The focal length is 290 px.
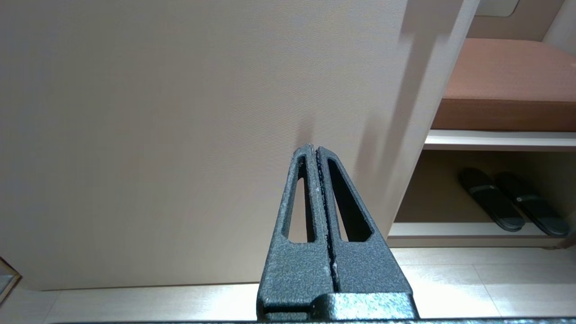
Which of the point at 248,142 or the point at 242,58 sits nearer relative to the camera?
the point at 242,58

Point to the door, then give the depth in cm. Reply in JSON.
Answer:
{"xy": [188, 126], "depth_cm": 50.9}

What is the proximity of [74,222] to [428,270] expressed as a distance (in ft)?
3.193

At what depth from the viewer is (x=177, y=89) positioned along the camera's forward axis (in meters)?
0.464

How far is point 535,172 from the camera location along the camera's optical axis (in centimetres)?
106.7

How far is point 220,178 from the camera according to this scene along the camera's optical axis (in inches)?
23.20

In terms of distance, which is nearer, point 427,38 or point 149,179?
point 427,38

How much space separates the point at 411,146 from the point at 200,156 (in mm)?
406

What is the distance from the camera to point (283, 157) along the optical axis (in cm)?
56.3

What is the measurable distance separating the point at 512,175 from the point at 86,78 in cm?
135.1

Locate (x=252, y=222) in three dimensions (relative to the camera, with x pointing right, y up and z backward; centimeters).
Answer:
(-8.4, -13.1, -68.0)

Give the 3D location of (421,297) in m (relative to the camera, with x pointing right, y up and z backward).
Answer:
(0.383, -0.381, -0.840)

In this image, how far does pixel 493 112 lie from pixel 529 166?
585 millimetres

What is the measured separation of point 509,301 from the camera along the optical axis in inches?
33.41

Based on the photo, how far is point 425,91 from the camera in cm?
49.3

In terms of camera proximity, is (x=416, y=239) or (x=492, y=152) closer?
(x=416, y=239)

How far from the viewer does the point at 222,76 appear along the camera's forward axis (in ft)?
1.490

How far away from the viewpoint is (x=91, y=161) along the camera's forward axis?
54.8 cm
